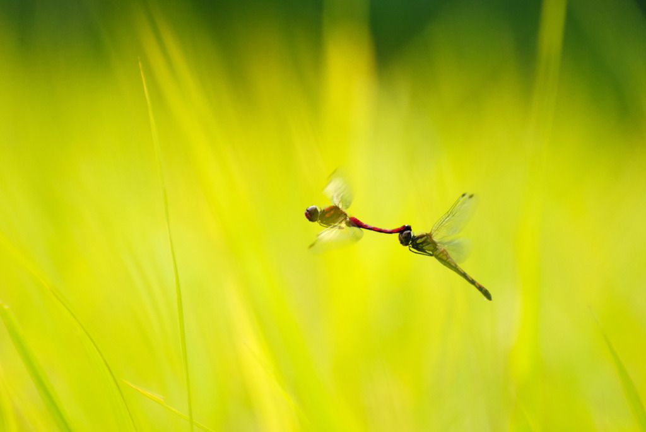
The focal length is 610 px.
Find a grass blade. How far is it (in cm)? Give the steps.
Location: (172, 251)
Edges: (139, 62), (190, 429)
Span in pixels = sqrt((190 - 139)**2 + (429 - 62)**2) = 371 px
Real span ~ 10.5 cm
Depth = focal length * real span / span in pixels = 610 * 10.5 / 371 = 17.3 cm
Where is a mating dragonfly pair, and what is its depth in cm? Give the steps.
Location: (407, 238)
Edges: (305, 210), (467, 244)
Span in pixels = sqrt((467 - 305)**2 + (244 - 210)**2) = 166 px
Real span ~ 6.0 cm
Depth = focal length * real span / span in pixels = 610 * 6.0 / 166 = 22.0 cm
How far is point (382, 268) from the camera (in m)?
0.304
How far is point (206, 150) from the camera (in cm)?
22.9
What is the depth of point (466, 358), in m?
0.243
